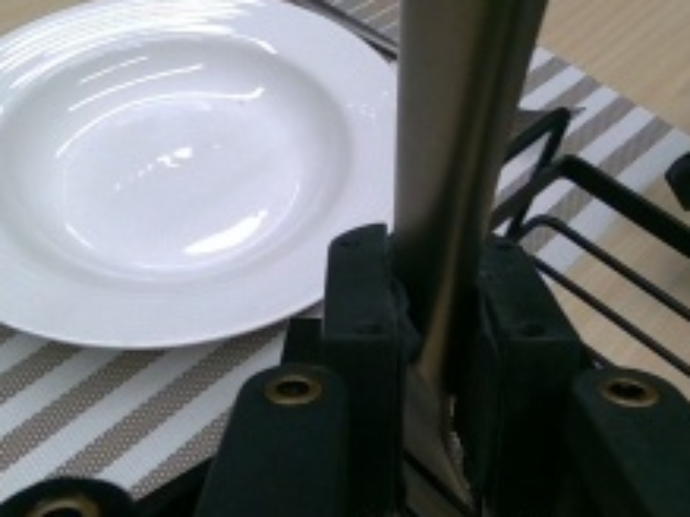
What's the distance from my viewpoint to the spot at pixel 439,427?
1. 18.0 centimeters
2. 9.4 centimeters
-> 2
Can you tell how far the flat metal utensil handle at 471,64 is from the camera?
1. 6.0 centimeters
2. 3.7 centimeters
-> 1
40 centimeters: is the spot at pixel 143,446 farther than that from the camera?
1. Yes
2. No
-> 2
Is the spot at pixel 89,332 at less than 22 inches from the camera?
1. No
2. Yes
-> 2
